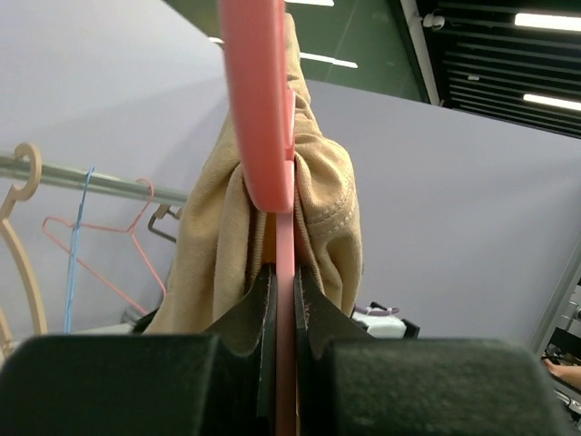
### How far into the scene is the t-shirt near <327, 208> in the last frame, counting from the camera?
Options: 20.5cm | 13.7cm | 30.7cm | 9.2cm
13.7cm

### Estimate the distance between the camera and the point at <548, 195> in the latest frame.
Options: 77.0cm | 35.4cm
77.0cm

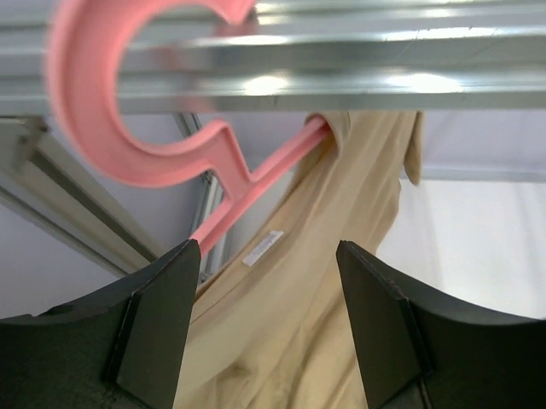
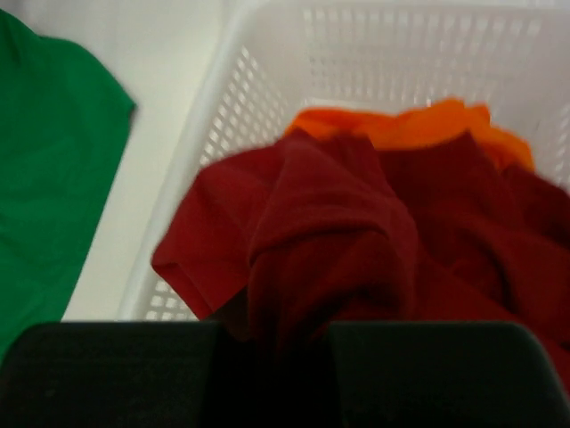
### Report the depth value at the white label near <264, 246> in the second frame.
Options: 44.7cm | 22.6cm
22.6cm

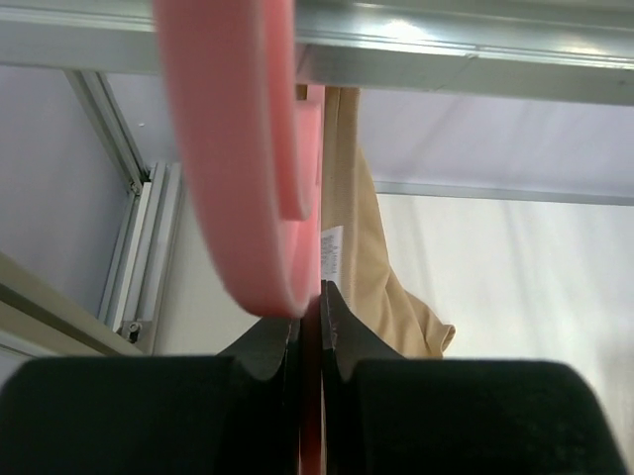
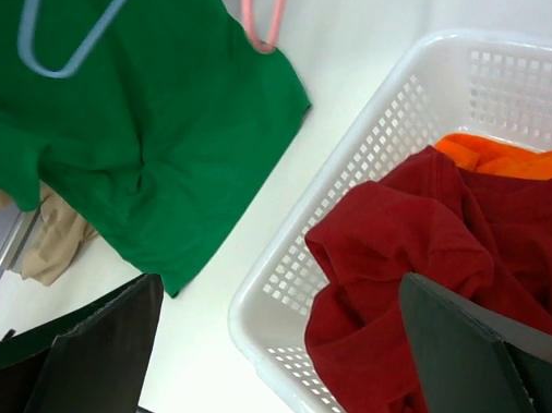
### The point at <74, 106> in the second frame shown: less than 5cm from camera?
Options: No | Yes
No

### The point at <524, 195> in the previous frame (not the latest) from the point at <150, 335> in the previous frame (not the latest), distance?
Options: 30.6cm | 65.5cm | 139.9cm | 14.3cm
65.5cm

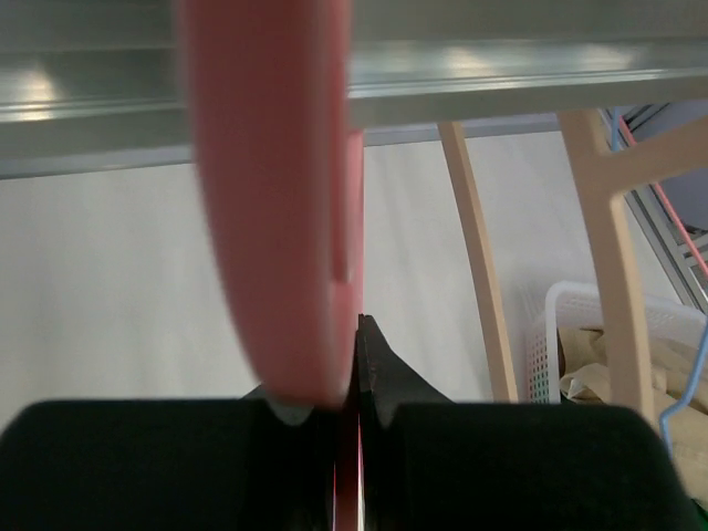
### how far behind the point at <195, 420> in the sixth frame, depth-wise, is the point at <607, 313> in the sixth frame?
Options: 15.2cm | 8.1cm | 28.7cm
15.2cm

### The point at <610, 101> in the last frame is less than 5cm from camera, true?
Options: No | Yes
No

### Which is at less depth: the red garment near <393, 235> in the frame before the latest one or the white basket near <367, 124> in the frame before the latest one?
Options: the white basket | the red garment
the red garment

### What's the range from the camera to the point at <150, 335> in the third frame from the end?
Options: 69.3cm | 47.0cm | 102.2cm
47.0cm

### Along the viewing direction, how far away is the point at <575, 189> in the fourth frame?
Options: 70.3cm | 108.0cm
70.3cm

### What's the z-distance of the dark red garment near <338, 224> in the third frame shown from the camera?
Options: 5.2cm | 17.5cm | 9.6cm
9.6cm

